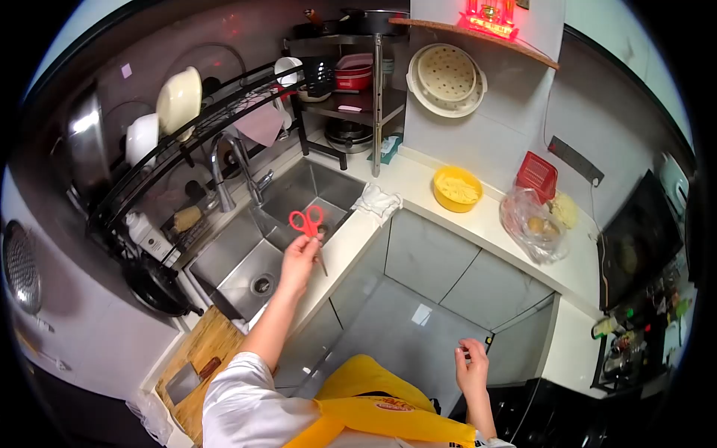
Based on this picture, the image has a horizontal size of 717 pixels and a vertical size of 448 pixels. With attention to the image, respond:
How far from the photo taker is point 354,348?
4.688 feet

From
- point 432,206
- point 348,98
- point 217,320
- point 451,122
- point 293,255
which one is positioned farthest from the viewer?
point 432,206

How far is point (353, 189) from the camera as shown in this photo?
4.757 ft

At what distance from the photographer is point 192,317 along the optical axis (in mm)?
618

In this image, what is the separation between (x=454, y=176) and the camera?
883 millimetres

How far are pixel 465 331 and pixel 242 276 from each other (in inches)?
53.92

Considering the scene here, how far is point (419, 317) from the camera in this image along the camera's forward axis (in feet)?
4.676

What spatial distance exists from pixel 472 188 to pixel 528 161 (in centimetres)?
45.2

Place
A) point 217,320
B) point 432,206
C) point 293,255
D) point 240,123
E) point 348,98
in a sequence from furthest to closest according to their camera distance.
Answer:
point 432,206
point 348,98
point 240,123
point 217,320
point 293,255

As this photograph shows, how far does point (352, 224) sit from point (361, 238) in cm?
6.9

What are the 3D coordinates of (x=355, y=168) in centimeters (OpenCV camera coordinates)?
(0.7, -29.0, 105.6)

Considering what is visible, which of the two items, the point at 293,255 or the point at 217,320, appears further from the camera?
the point at 217,320

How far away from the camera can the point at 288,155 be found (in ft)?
3.462

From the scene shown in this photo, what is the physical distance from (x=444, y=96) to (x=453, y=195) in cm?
39.2

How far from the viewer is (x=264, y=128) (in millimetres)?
788

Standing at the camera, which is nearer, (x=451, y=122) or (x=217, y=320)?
(x=217, y=320)

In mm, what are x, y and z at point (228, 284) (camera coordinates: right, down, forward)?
(-578, 249, 930)

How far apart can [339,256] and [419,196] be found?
20.91 inches

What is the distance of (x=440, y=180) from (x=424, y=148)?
176 millimetres

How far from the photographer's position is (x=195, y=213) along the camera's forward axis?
65.1cm

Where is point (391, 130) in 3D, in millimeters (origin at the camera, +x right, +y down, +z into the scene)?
(206, -547, 1173)

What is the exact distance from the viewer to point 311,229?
1.513 feet

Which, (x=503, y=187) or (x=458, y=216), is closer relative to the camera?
(x=503, y=187)
